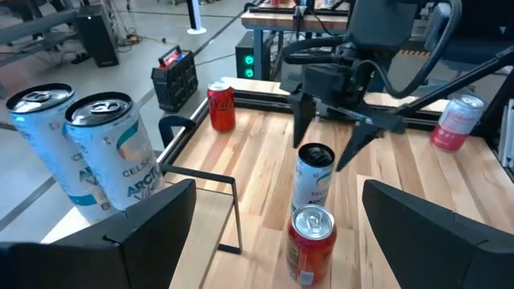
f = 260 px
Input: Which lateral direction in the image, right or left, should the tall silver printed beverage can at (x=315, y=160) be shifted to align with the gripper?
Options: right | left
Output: left
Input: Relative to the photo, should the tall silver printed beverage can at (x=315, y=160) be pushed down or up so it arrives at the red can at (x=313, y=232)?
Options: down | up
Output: down
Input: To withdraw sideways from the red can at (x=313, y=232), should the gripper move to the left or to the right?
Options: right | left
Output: left
